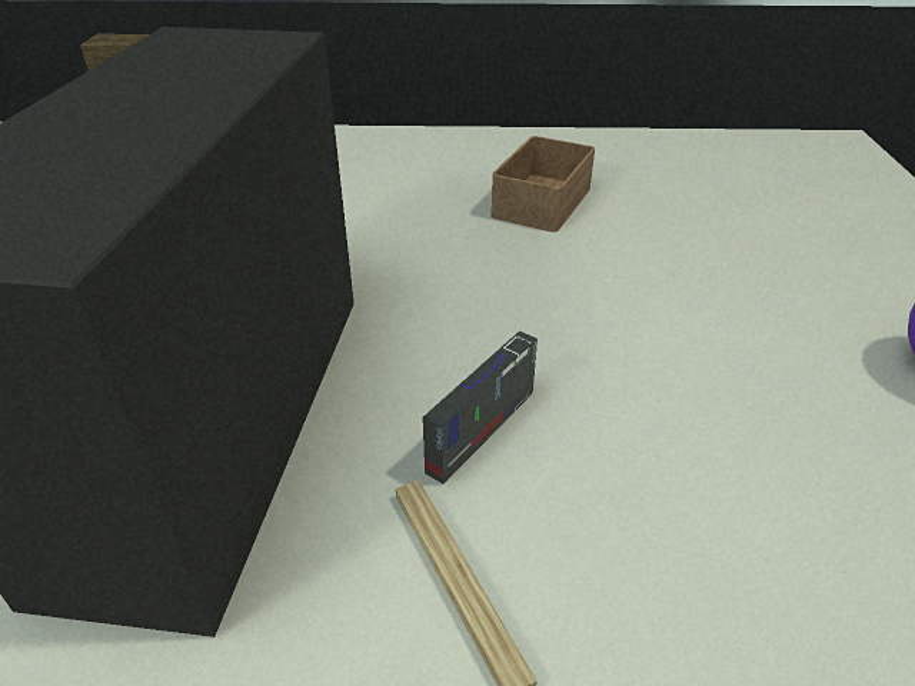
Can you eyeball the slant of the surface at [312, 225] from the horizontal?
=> 90°
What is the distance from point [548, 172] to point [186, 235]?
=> 34.9 cm
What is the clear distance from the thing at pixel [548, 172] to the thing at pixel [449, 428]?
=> 14.9 cm
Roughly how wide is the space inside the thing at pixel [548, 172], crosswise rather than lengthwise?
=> 4.3 cm
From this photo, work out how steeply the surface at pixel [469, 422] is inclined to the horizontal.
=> 90°
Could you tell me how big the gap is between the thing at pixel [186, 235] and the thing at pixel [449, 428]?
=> 5.7 cm
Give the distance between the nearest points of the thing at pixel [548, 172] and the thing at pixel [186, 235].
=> 12.5 cm
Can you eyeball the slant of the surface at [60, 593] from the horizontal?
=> 90°
